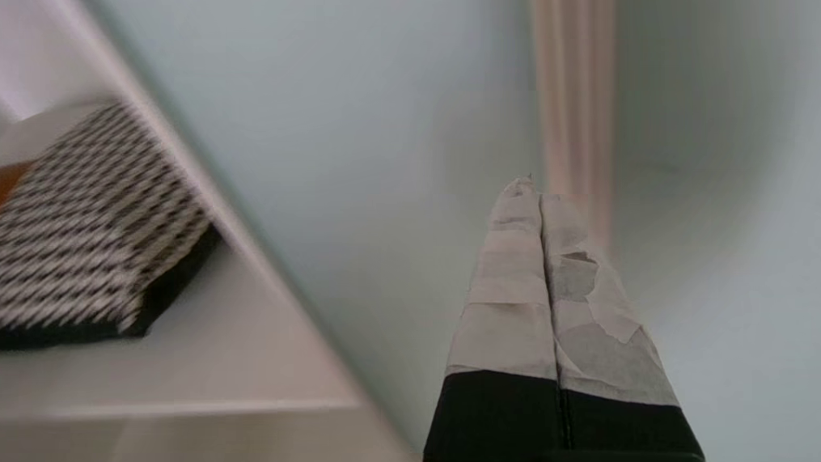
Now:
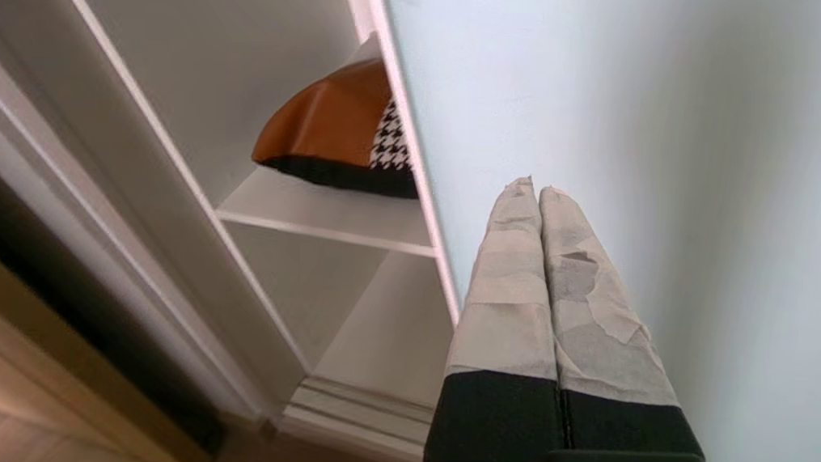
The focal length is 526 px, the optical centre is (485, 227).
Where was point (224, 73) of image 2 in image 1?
out of view
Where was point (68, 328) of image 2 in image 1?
out of view
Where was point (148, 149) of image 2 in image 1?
out of view
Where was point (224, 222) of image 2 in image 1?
out of view
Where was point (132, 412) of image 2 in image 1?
out of view
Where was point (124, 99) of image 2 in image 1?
out of view
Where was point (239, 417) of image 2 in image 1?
out of view
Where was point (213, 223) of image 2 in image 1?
out of view
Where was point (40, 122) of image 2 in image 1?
out of view
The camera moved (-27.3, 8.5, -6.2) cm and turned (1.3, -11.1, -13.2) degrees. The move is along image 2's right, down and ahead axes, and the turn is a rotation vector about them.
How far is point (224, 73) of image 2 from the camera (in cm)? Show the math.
In image 1: out of view, so can't triangulate
Estimated depth ≈ 76.0 cm
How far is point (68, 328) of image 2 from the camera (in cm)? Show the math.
In image 1: out of view, so can't triangulate
Estimated depth ≈ 75.9 cm
